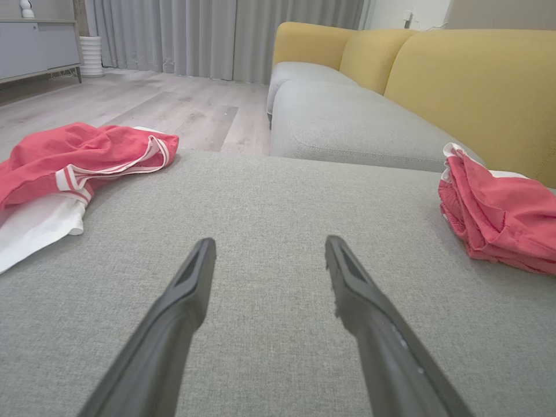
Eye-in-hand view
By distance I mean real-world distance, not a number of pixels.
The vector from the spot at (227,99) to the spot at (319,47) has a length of 1.0 m.
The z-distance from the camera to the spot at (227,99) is 2.6 m.
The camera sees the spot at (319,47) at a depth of 2.7 m.
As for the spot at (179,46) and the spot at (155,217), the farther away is the spot at (179,46).
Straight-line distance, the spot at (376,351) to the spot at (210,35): 4.1 m.
